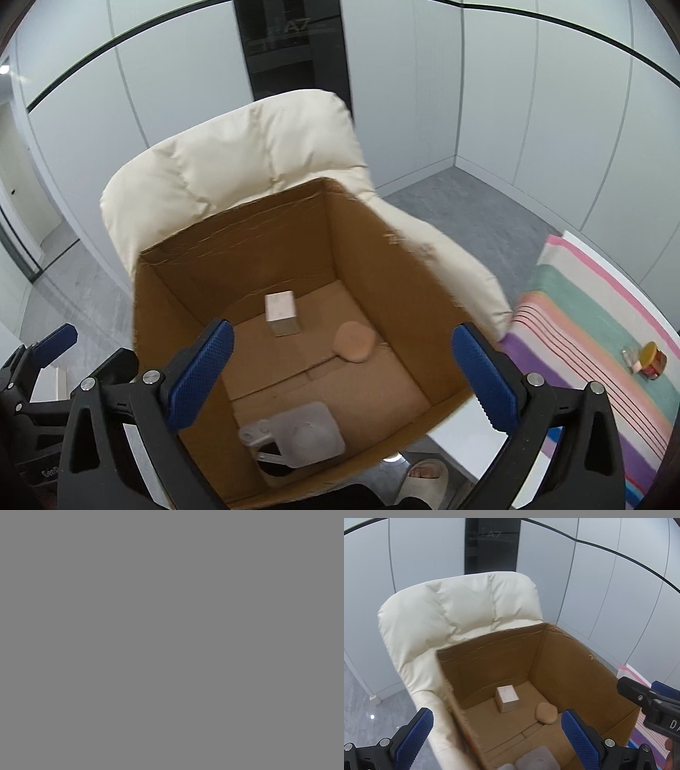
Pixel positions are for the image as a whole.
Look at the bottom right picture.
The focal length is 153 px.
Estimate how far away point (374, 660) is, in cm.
66.9
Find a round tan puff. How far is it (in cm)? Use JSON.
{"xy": [545, 713], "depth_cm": 38.9}
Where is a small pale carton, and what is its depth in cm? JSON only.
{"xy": [507, 698], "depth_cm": 37.8}
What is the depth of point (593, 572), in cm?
100.9
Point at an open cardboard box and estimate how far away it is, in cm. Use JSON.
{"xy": [567, 662], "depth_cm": 33.9}
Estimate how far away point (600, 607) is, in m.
1.119
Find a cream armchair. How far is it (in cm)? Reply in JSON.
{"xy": [458, 614], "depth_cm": 39.7}
